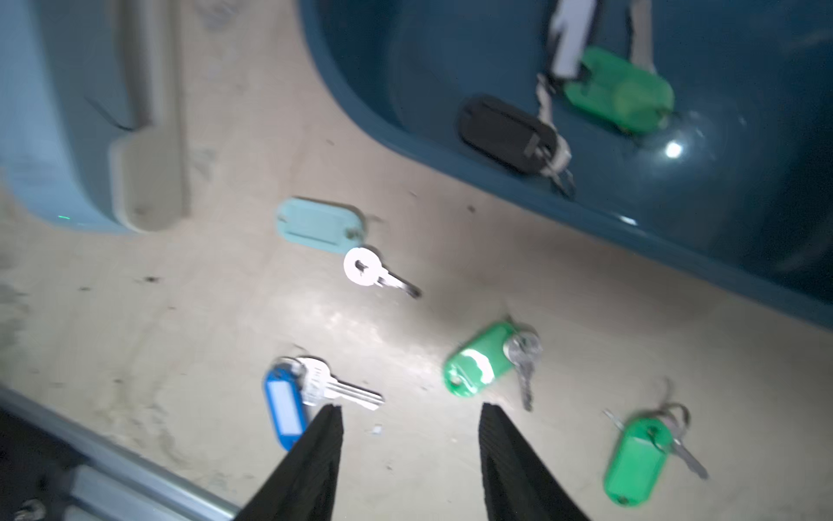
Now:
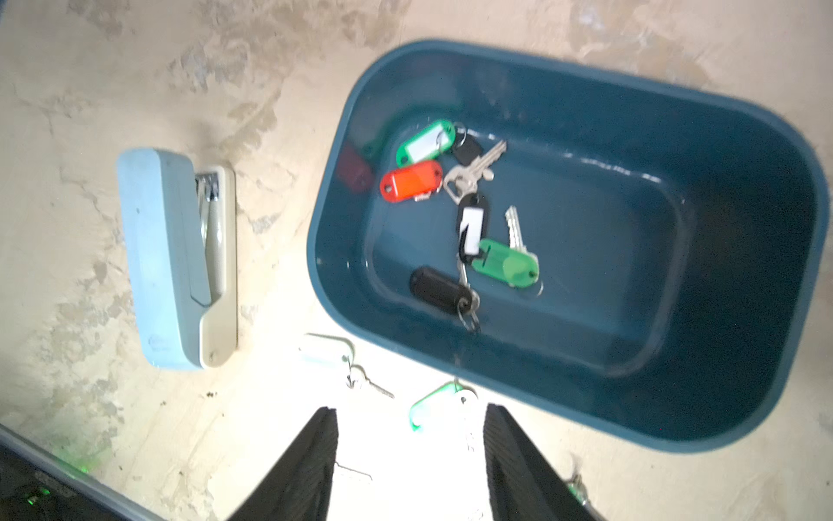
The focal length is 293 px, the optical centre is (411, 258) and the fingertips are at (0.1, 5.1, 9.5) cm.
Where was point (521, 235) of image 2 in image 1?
[651, 44]
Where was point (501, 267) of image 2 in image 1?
[612, 98]
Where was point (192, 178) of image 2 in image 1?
out of view
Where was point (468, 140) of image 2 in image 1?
out of view
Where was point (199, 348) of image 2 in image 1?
[114, 193]
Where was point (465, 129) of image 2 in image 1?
out of view
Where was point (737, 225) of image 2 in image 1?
out of view
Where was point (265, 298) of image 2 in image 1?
[227, 140]
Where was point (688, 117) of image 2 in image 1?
out of view
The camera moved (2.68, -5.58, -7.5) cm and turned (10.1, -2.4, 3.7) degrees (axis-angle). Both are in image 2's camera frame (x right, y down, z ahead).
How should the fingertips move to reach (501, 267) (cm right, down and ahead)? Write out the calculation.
In image 1: (612, 98)
Lens distortion: small
Corrected for the turn = (612, 98) rotated by (-10.1, 2.4, -3.7) degrees = (605, 144)
Disparity in y = 144 - 267 = -123 px
Pixels from centre = 144 - 258 = -114 px
Depth = (focal length * move down - pixels from centre * move ahead) / disparity = (293 * (-5.58) - (-114) * (-7.5)) / (-123) = (-1634.94 - 855) / (-123) = -2489.94 / (-123) = 20.2 cm
Right of the camera = (x - centre x) * depth / focal length = (501 - 411) * 20.2 / 293 = 6.2 cm
Down from the camera = (y - centre y) * depth / focal length = (267 - 258) * 20.2 / 293 = 0.6 cm
From the fingertips = (right, down, depth) - fingertips = (6.2, 0.6, 20.2) - (0.1, 5.1, 9.5) = (6.1, -4.5, 10.7) cm
If I closed now, would that point be between the fingertips? no
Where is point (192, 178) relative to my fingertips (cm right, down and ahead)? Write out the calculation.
In image 1: out of view, so can't triangulate
Depth ~ 21.3 cm
Right of the camera ~ -15.9 cm
Down from the camera ~ -5.4 cm
From the fingertips = (right, down, depth) - fingertips = (-15.9, -5.4, 21.3) - (0.1, 5.1, 9.5) = (-16.0, -10.5, 11.8) cm
If I closed now, would that point be between the fingertips? no
